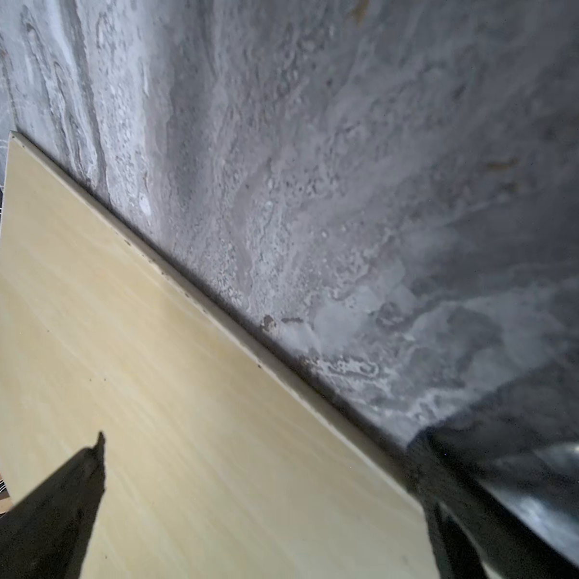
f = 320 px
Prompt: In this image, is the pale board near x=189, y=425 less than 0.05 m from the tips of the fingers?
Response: no

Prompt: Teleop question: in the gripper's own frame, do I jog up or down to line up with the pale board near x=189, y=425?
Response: down

